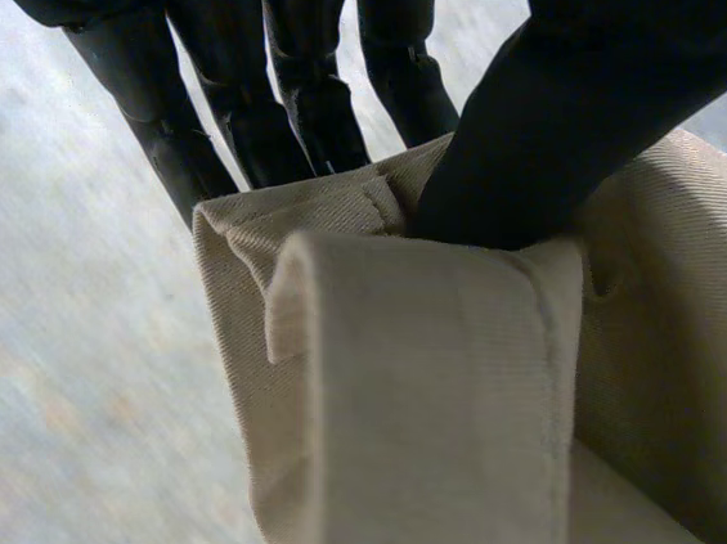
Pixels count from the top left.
- point (23, 163) camera depth: 61 centimeters
- point (93, 398) distance from point (23, 163): 29 centimeters
- far object point (167, 351) vs point (457, 98): point (457, 98)
